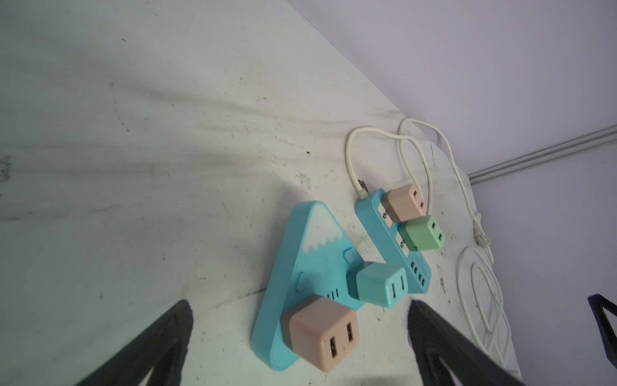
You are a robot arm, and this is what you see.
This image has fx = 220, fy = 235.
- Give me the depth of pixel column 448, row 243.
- 20 in
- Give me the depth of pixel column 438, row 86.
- 21 in
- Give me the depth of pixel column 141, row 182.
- 7 in
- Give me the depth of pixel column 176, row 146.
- 8 in
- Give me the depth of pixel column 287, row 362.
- 7 in
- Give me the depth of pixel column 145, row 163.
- 7 in
